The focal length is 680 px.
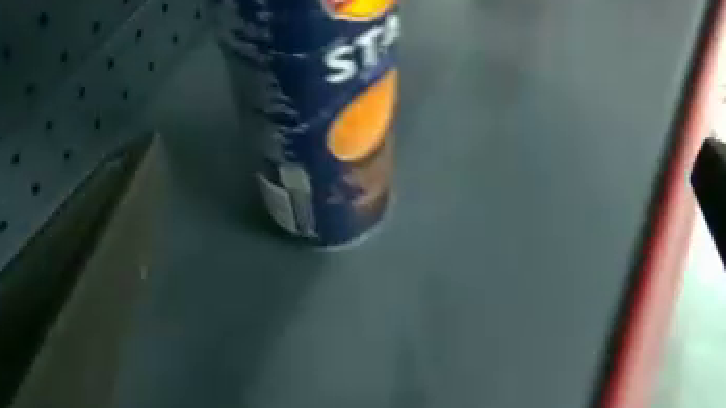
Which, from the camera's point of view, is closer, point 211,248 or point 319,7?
point 319,7

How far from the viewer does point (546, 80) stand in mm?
412

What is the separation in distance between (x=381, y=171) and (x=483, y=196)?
0.072 metres

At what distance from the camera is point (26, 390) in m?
0.077

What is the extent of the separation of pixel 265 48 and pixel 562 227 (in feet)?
0.607

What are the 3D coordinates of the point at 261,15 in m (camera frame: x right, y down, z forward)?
(-0.034, -0.063, 0.230)

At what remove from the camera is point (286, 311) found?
1.094ft

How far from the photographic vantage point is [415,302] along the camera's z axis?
330 mm

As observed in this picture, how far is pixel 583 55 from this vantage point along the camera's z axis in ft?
1.387

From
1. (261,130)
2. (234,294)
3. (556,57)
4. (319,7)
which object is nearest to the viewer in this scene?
(319,7)

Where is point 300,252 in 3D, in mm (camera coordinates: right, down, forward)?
(-31, 25, 352)

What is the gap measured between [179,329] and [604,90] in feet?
0.897

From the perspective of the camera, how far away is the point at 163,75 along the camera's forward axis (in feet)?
1.409

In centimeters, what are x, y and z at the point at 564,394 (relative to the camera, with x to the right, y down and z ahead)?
(8.8, 8.3, 29.6)

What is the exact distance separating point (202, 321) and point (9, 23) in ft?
0.547

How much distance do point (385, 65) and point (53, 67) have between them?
0.616ft

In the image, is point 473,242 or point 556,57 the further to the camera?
point 556,57

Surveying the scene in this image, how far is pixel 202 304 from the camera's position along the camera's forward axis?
0.340 meters

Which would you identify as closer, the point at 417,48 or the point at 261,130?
the point at 261,130

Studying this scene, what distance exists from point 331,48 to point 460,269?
143 mm

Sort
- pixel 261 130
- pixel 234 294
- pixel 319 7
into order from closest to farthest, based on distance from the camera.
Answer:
pixel 319 7
pixel 261 130
pixel 234 294

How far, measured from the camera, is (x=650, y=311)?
12.74 inches

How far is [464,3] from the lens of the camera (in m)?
0.463
